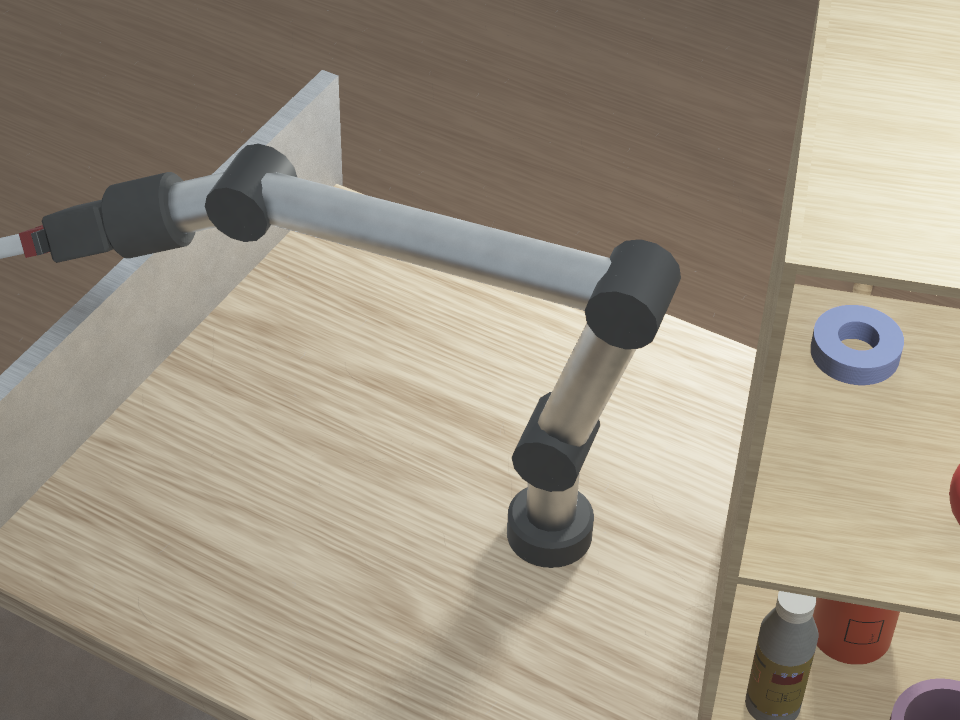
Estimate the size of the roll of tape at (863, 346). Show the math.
True size ≈ 6.8 cm
Edges: (813, 334), (900, 356)
Size in pixels = √((900 − 813)² + (356 − 334)²) = 90 px
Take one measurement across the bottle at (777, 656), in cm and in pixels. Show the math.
True size ≈ 4.5 cm
Edges: (755, 652), (811, 663)
Size in pixels = √((811 − 755)² + (663 − 652)²) = 57 px
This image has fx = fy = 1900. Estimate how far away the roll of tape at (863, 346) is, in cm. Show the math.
Distance = focal length × true size / size in pixels = 1900 × 6.8 / 90 = 143.6 cm
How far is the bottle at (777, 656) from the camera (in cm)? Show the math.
Distance = focal length × true size / size in pixels = 1900 × 4.5 / 57 = 150.0 cm
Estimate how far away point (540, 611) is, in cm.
166.7
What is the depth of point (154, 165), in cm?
307.2
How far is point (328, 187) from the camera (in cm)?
161.2
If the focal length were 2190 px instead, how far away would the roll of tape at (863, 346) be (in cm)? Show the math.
Distance = focal length × true size / size in pixels = 2190 × 6.8 / 90 = 165.5 cm
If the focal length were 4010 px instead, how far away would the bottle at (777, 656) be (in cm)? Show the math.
Distance = focal length × true size / size in pixels = 4010 × 4.5 / 57 = 316.6 cm
